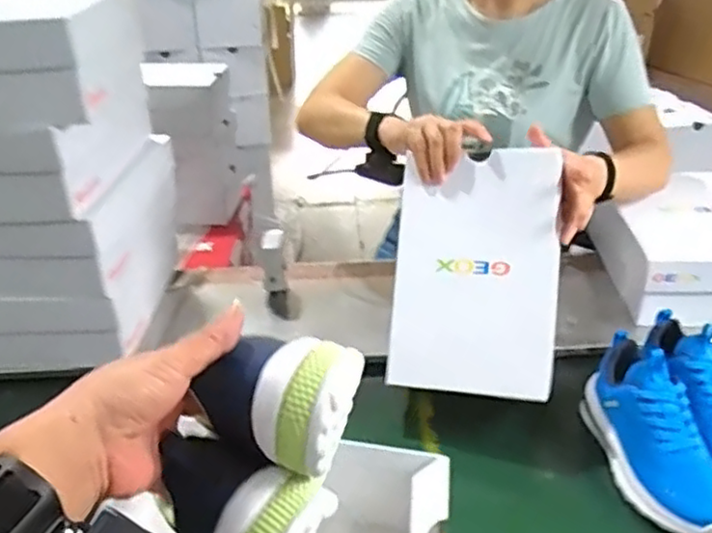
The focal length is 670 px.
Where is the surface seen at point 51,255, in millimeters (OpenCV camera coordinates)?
(-373, -13, 824)

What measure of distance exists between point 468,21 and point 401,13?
0.113 metres

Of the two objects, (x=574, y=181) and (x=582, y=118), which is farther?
(x=582, y=118)

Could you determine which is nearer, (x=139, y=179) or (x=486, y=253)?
(x=486, y=253)

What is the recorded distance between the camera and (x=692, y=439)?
727mm

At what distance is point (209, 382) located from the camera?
401mm

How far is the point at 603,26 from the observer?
1073 millimetres

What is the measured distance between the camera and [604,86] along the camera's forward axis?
1.083 meters

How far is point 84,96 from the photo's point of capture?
742 millimetres

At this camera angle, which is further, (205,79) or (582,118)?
(205,79)

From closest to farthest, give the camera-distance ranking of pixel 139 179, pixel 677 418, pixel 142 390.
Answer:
pixel 142 390 < pixel 677 418 < pixel 139 179

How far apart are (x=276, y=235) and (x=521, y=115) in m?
0.431

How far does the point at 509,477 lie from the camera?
749mm

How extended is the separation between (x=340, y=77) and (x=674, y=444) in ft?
2.463

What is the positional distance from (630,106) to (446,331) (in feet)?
1.817

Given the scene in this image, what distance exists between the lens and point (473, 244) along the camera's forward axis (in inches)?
32.61

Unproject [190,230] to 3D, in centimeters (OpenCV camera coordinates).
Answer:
(-40.3, -8.7, 164.0)

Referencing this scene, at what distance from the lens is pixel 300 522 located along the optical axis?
374 mm

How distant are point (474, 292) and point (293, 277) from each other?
1.239 ft

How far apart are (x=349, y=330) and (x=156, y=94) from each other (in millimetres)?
639

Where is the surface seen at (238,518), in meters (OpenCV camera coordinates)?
(-0.065, 0.139, 0.372)

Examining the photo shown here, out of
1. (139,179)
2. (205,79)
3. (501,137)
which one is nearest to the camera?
(139,179)

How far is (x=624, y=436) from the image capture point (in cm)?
76.7
